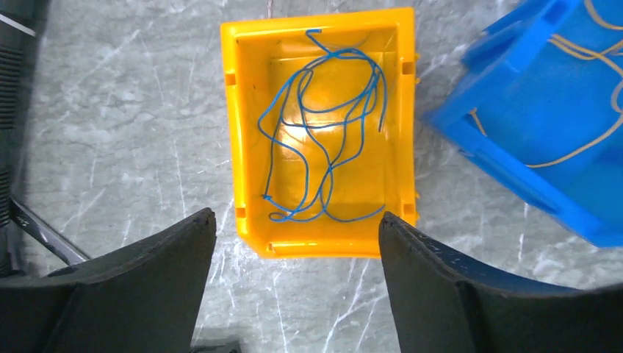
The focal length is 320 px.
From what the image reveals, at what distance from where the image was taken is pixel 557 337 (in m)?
0.047

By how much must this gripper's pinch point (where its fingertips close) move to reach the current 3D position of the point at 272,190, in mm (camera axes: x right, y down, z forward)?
(-28, -6, 134)

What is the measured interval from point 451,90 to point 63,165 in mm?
372

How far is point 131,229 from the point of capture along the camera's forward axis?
1.045ft

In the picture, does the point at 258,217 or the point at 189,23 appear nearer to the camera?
the point at 258,217

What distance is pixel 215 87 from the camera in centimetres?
28.3

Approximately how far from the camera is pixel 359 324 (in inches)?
12.27

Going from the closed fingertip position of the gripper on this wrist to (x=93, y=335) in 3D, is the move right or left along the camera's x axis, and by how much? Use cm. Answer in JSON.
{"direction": "left", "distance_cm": 3.9}

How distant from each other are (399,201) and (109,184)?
0.910 feet

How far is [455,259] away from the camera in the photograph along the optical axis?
3.46 inches

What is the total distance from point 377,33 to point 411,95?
1.82 inches

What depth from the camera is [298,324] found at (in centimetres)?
31.9

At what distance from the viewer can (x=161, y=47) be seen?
0.282 m

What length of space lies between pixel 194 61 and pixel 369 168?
0.182 metres

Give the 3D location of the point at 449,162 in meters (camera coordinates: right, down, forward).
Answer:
(0.120, -0.014, 0.274)

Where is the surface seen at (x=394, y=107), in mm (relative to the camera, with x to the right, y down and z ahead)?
(57, -48, 215)

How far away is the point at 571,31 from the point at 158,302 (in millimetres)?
322

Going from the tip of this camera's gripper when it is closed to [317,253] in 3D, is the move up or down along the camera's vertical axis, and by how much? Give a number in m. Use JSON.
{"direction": "down", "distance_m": 0.042}

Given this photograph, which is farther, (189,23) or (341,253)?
(189,23)

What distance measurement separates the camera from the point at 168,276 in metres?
0.099

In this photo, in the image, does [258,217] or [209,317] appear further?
[209,317]

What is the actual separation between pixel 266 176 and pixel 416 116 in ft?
0.446

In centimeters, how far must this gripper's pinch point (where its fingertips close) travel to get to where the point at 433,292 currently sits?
7.7

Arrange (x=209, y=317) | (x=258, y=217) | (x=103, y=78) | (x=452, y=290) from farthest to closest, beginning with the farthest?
(x=209, y=317), (x=103, y=78), (x=258, y=217), (x=452, y=290)

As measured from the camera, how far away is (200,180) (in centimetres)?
30.1

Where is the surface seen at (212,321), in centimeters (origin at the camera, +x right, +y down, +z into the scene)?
(-10.2, 14.9, 32.8)

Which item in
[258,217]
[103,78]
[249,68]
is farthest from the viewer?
[103,78]
